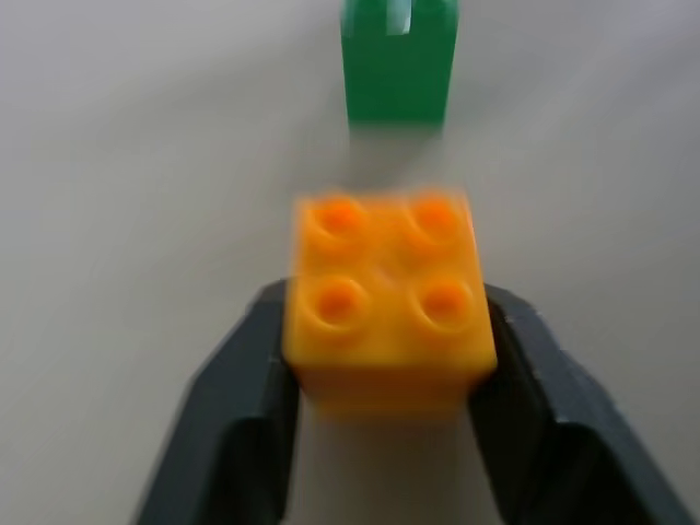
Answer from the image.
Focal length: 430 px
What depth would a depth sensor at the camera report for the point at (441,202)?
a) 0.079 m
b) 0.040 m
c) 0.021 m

a) 0.079 m

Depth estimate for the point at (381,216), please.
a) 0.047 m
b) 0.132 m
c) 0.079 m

c) 0.079 m

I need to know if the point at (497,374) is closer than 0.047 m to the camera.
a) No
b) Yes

a) No

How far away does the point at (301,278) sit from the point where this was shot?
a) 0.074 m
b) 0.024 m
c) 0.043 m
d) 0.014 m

a) 0.074 m

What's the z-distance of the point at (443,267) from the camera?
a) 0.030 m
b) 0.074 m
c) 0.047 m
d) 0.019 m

b) 0.074 m

